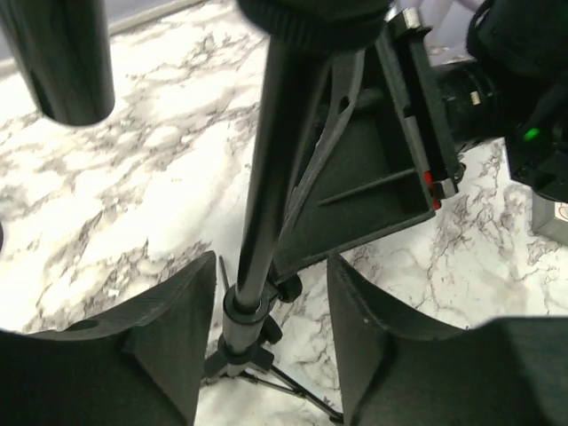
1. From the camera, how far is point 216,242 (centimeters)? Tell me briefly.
The distance between the lens and point 216,242 is 33.0 cm.
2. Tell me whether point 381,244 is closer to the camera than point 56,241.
No
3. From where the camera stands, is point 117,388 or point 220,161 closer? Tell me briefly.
Of point 117,388 and point 220,161, the one in front from the camera's view is point 117,388.
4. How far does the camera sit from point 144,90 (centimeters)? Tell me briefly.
Point 144,90 lies at roughly 42.6 cm from the camera.
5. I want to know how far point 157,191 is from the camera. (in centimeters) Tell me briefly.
The range from the camera to point 157,191 is 35.1 cm.
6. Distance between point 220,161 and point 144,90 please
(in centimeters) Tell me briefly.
A string stretched from point 220,161 to point 144,90 would measure 14.5 cm.
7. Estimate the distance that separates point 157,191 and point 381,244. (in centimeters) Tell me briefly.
Measured point to point, point 157,191 and point 381,244 are 23.5 cm apart.
